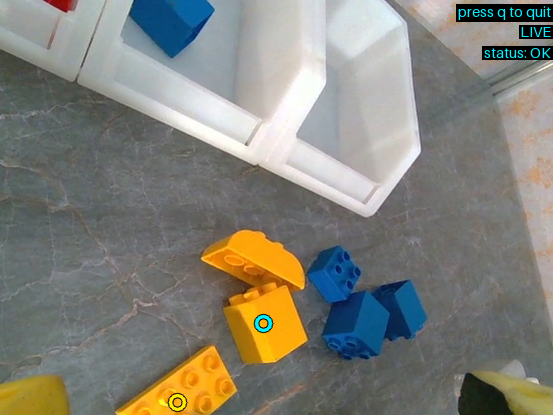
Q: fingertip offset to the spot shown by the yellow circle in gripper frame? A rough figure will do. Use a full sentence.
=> Relative to the gripper's fingertips, the spot shown by the yellow circle is positioned 0.04 m to the left, 0.10 m down and 0.09 m forward.
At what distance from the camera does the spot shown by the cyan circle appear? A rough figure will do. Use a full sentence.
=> The camera depth at the spot shown by the cyan circle is 0.24 m.
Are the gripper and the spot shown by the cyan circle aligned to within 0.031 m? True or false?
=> false
